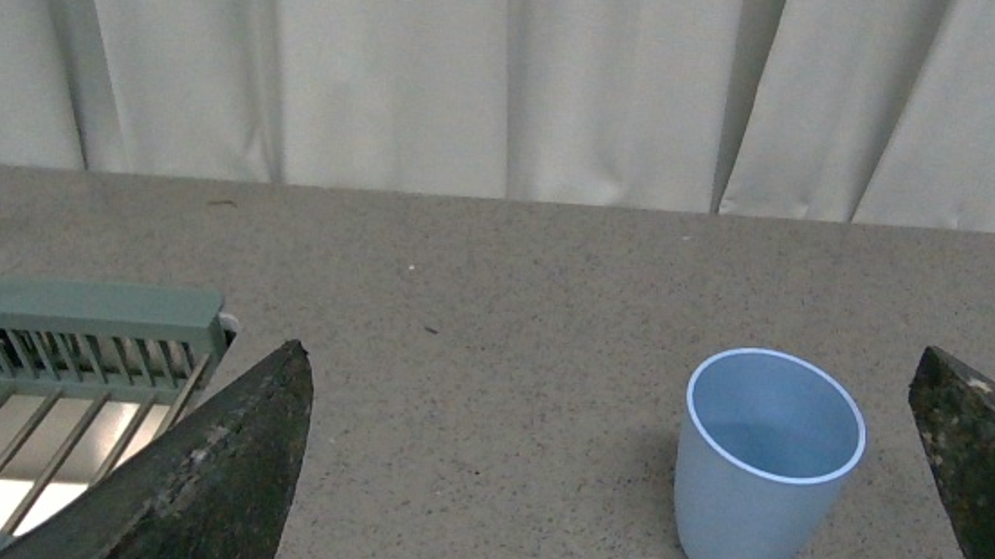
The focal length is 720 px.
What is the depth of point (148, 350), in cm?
46.8
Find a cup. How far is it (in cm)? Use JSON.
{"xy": [770, 442], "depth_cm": 37.4}
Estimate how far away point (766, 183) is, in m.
0.64
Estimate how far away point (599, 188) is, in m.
0.66
